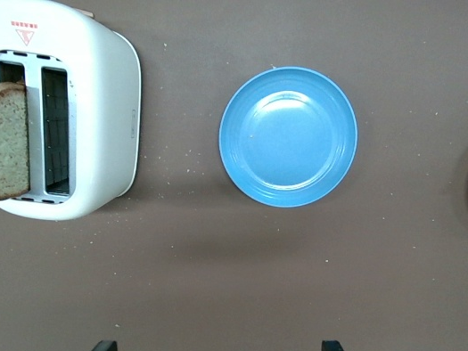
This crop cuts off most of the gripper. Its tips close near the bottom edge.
Determine how far the end effector tips are from the toaster near (88, 117). Tell me briefly. approx 290mm
